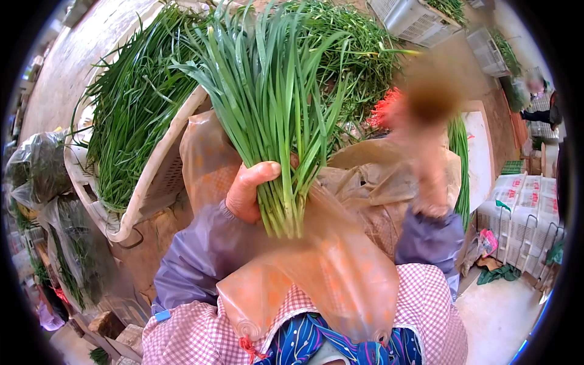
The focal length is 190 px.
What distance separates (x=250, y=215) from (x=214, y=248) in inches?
2.86

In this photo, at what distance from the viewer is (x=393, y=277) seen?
18.9cm

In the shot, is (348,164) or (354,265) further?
(348,164)

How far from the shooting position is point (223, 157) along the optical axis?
0.897 feet

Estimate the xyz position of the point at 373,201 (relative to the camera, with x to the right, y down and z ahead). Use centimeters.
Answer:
(18.9, 3.8, 37.6)

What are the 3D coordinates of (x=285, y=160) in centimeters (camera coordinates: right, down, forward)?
(-0.1, -2.9, 22.1)

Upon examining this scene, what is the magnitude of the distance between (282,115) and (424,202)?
9.33 inches

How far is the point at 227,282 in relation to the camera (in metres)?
0.193

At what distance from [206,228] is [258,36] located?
30.7 centimetres

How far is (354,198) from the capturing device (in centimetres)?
44.3

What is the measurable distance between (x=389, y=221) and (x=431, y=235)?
133 millimetres

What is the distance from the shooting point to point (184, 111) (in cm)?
30.4

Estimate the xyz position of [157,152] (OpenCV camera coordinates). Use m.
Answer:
(-0.259, -0.064, 0.303)

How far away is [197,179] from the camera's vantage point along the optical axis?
0.909 feet

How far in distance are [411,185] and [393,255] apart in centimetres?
15.1

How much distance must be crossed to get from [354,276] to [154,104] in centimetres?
53.0

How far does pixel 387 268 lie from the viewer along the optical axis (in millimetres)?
200

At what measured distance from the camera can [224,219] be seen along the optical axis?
0.246m

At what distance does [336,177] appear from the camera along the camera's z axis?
52.3cm
